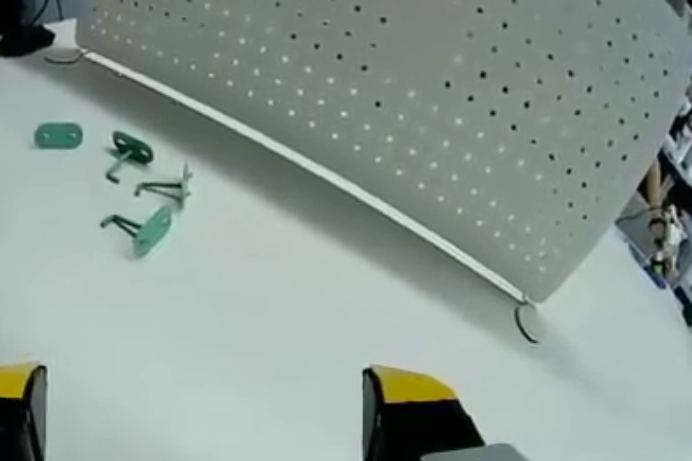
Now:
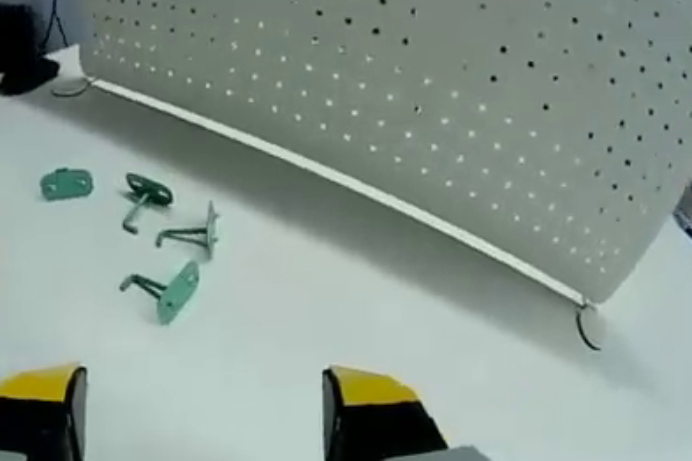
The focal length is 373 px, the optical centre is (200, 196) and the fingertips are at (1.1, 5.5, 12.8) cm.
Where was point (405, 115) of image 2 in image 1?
[365, 110]
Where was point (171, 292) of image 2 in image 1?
[145, 232]
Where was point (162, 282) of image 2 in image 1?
[138, 222]
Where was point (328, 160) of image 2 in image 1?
[293, 144]
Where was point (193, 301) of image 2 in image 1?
[165, 241]
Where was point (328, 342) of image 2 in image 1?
[291, 305]
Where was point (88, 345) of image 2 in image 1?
[66, 277]
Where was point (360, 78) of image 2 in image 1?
[332, 75]
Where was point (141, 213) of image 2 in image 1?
[123, 167]
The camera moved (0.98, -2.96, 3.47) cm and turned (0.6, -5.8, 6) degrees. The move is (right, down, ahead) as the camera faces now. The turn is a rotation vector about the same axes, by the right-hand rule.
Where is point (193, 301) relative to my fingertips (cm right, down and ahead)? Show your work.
In image 1: (165, 241)
Lens distortion: small
Corrected for the turn = (165, 241) rotated by (-0.6, 5.8, -6) degrees = (208, 246)
Disparity in y = 246 - 301 = -55 px
Pixels from centre = 246 - 196 = 50 px
Depth = (focal length * move down - pixels from centre * move ahead) / disparity = (373 * (-2.96) - 50 * 3.47) / (-55) = (-1104.08 - 173.5) / (-55) = -1277.58 / (-55) = 23.2 cm
Right of the camera: about -0.4 cm
Down from the camera: about 6.7 cm
Offset = (right, down, depth) - fingertips = (-0.4, 6.7, 23.2) - (1.1, 5.5, 12.8) = (-1.5, 1.2, 10.4) cm
Between the fingers? no
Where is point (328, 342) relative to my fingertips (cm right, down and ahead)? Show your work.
In image 1: (291, 305)
Lens distortion: too large to triangulate
Depth by eye: about 21.3 cm
Right of the camera: about 8.1 cm
Down from the camera: about 9.3 cm
Offset = (right, down, depth) - fingertips = (8.1, 9.3, 21.3) - (1.1, 5.5, 12.8) = (7.0, 3.8, 8.5) cm
Between the fingers? no
